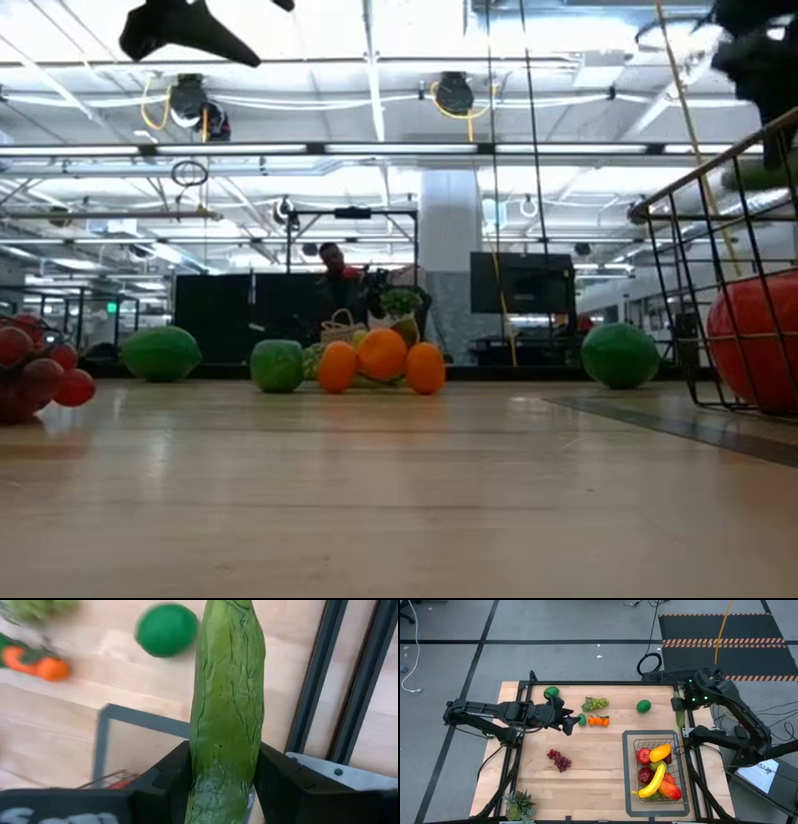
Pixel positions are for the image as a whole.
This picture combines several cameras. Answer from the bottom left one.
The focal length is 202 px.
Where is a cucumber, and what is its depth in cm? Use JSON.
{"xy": [227, 706], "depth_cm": 8.1}
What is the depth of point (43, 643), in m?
0.374
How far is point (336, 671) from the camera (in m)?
0.248
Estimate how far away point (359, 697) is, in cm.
23.9
